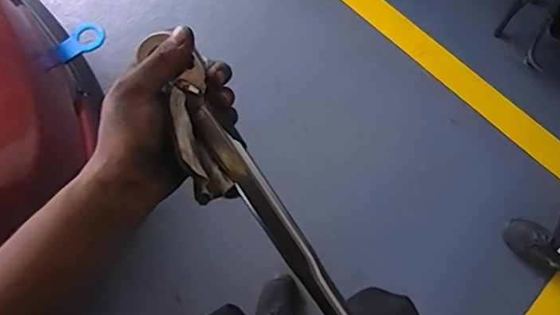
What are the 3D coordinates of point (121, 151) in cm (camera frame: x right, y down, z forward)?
(-11.2, -0.6, 36.4)

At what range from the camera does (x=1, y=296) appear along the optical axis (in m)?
0.372

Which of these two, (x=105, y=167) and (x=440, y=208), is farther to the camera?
(x=440, y=208)

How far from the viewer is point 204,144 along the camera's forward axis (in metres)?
0.399

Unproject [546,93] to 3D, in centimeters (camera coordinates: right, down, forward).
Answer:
(89.7, -21.1, 142.0)

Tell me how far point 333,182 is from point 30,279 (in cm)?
125.8

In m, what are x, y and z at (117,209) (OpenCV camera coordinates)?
(-0.119, 0.037, 0.384)

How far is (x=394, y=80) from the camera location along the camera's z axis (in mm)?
1524

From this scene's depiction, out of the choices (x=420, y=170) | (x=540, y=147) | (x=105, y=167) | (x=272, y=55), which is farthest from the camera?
(x=272, y=55)

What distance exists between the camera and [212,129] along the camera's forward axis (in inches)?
15.60

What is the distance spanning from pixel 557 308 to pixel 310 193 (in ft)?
2.702

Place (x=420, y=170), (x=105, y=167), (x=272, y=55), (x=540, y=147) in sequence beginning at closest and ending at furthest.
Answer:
(x=105, y=167), (x=540, y=147), (x=420, y=170), (x=272, y=55)

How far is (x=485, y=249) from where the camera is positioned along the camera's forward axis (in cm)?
133.5

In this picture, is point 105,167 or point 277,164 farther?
point 277,164

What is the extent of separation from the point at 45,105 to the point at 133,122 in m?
0.973

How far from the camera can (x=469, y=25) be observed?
1.538 m

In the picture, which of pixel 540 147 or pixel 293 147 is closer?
pixel 540 147

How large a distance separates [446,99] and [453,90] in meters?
0.036

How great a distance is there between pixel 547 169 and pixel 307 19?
3.072 feet

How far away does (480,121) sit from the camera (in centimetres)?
142.2

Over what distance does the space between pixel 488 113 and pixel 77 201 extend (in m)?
1.340

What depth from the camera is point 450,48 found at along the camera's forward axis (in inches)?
63.35

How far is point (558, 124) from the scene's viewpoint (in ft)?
4.654
